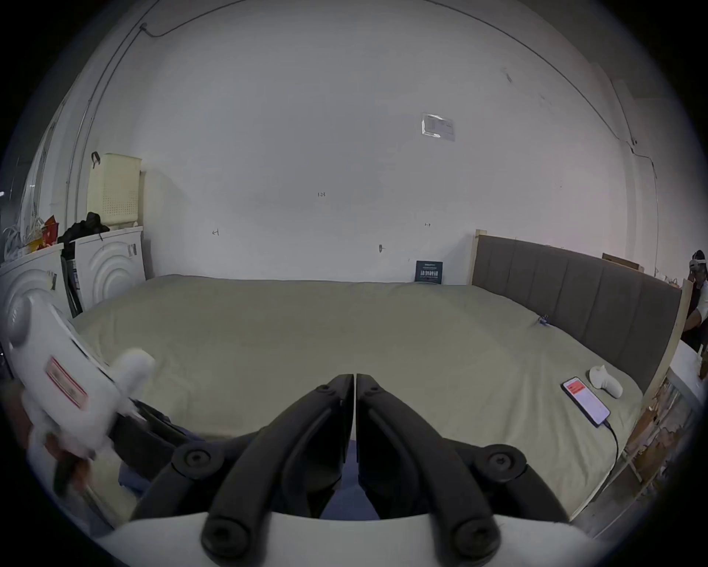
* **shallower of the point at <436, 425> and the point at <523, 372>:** the point at <436, 425>
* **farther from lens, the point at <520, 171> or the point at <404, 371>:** the point at <520, 171>
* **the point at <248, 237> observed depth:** 1075 mm
